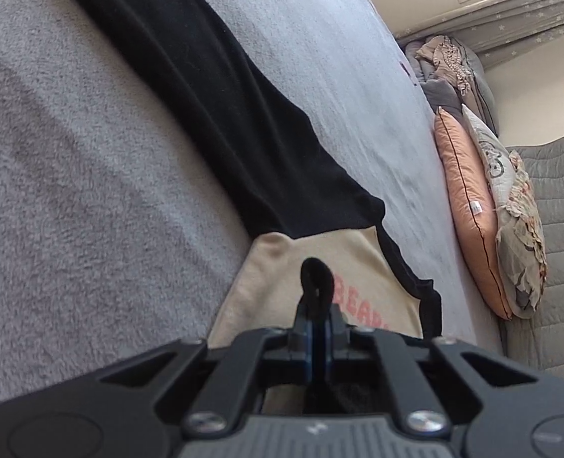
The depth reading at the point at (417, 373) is 3.0 inches.
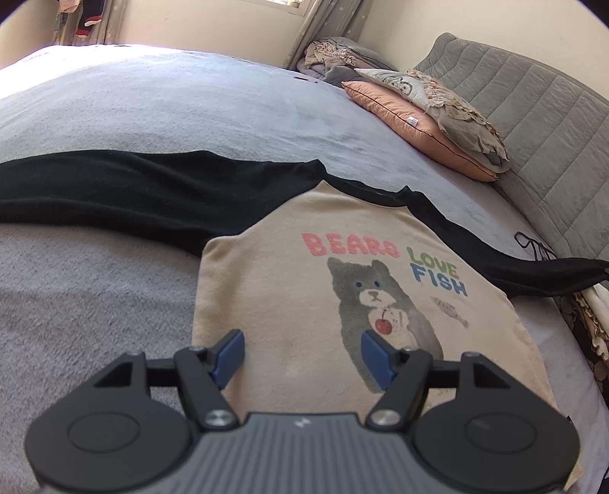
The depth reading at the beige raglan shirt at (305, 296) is 8.0 inches.
